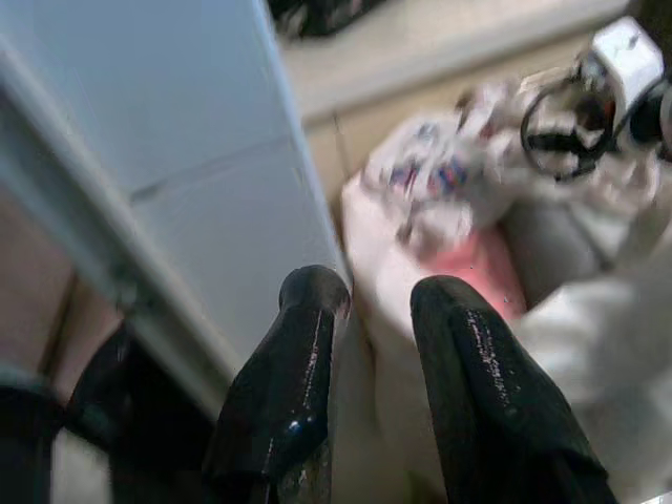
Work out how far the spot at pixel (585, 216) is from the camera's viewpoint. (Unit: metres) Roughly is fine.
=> 0.45 meters, roughly.
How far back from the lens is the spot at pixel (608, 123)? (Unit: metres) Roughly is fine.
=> I'd estimate 0.37 meters.
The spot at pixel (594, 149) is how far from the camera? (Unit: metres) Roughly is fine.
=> Around 0.39 meters.
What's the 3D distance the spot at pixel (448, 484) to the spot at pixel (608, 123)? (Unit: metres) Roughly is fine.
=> Somewhere around 0.40 meters.
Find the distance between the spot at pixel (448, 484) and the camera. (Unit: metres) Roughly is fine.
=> It's 0.07 meters away.
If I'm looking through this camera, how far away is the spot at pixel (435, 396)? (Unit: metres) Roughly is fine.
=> About 0.08 meters.
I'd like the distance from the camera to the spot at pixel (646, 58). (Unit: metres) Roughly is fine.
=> The depth is 0.33 meters.
